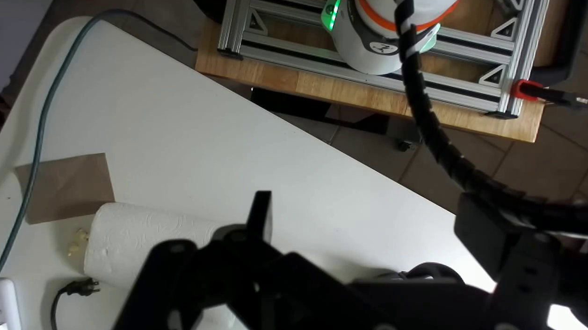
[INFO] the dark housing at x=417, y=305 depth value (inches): 3.4
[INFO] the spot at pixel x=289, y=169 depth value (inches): 24.3
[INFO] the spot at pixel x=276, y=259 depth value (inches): 3.8
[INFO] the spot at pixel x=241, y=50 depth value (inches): 22.6
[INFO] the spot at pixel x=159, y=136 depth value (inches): 24.5
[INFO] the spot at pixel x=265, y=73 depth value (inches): 23.8
